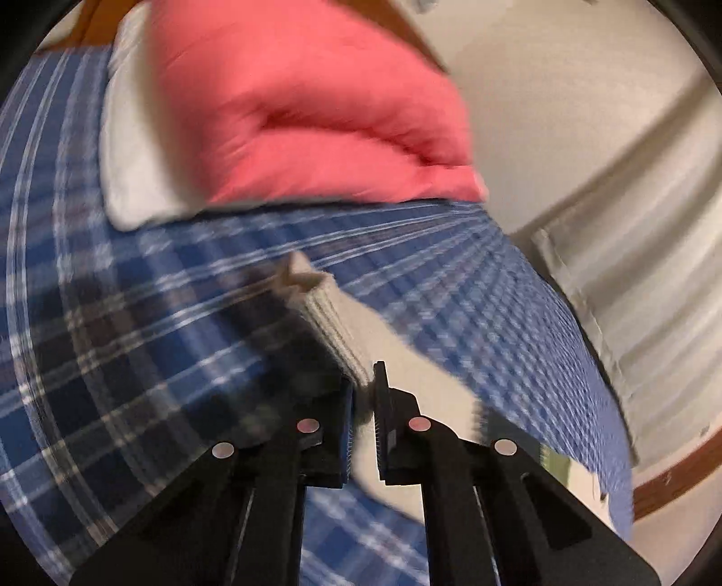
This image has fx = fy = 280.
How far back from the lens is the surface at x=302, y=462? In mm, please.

Roughly 64 millimeters.

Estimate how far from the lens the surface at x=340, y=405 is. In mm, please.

Roughly 90 millimeters.

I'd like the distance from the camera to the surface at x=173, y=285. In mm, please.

Roughly 131 millimeters.

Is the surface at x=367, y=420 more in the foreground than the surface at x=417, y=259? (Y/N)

Y.

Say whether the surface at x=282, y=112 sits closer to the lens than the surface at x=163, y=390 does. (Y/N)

N.

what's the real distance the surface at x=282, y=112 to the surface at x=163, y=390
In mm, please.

Roughly 160 millimeters.

